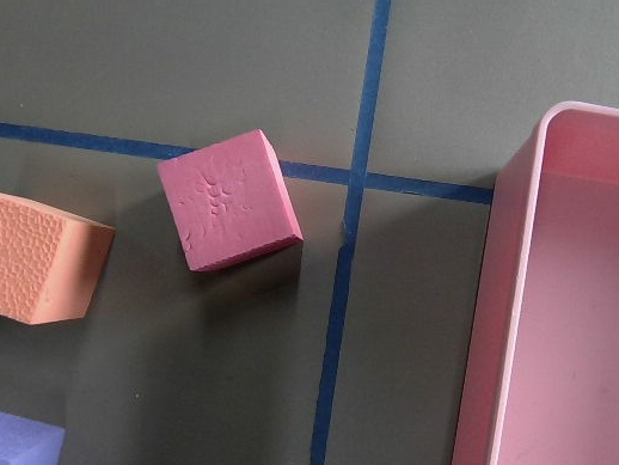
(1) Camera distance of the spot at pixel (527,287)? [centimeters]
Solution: It's about 34.2 centimeters away.
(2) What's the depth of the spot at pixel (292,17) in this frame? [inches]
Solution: Close to 14.4 inches.
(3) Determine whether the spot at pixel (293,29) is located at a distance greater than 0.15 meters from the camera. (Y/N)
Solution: Y
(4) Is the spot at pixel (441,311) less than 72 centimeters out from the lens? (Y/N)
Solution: Y
